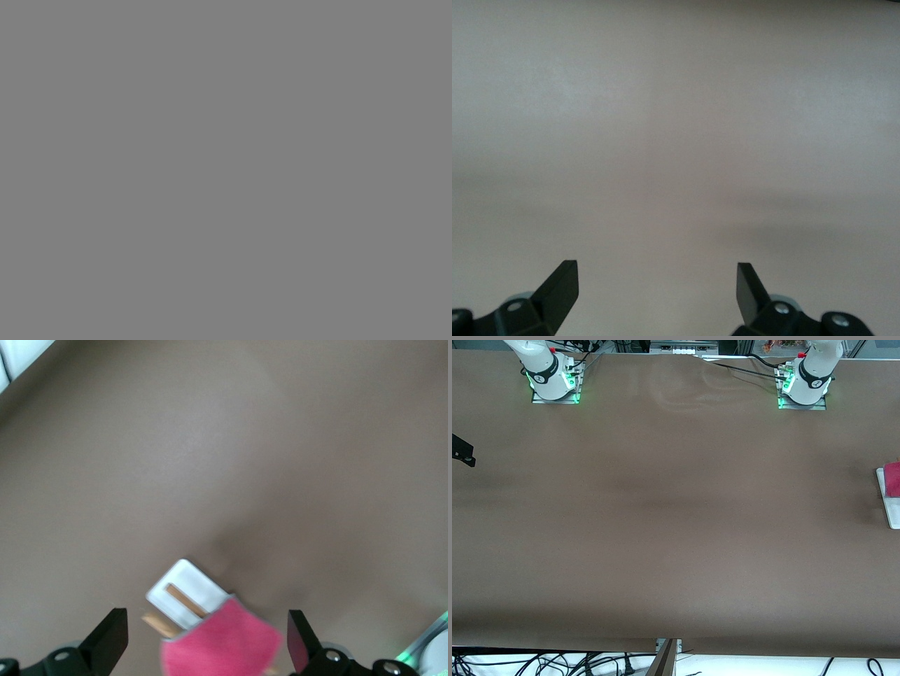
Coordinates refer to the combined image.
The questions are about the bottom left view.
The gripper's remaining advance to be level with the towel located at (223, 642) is 25.4 centimetres.
